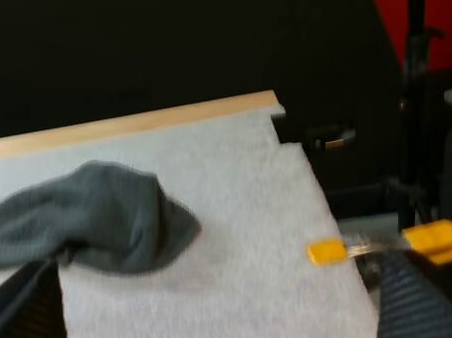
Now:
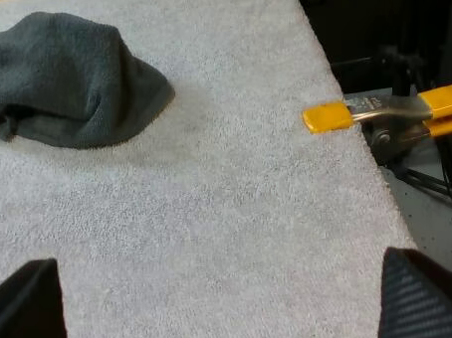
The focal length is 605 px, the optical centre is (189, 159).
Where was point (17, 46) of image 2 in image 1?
[76, 190]
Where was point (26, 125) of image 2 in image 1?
[80, 256]
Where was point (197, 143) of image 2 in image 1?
[220, 273]
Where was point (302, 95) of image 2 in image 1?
[306, 233]
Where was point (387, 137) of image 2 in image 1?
[378, 271]
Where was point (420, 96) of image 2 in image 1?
[404, 236]
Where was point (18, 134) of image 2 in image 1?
[73, 263]
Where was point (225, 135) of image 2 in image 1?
[243, 266]
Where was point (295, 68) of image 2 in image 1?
[300, 209]
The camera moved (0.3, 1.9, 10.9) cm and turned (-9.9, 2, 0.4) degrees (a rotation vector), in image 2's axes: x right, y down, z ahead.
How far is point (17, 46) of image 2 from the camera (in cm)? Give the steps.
Same point in image 1: (76, 190)
Lens distortion: small
With the camera's turn undone = (76, 190) rotated by (9.9, -2, -0.4) degrees = (53, 86)
Shift in y = 86 − 46 = 40 px
Pixels from centre = 86 − 159 = -73 px
Depth = (focal length × move down − pixels from centre × move ahead) / shift = (605 × 1.9 − (-73) × 10.9) / 40 = (1149.5 − (-795.7)) / 40 = 1945.2 / 40 = 48.6 cm
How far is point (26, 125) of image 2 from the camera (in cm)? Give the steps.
Same point in image 1: (80, 256)
Lens distortion: small
With the camera's turn undone = (80, 256) rotated by (9.9, -2, -0.4) degrees = (60, 152)
Shift in x = 60 − 26 = 34 px
Pixels from centre = 60 − 189 = -129 px
Depth = (focal length × move right − pixels from centre × move ahead) / shift = (605 × 0.3 − (-129) × 10.9) / 34 = (181.5 − (-1406.1)) / 34 = 1587.6 / 34 = 46.7 cm
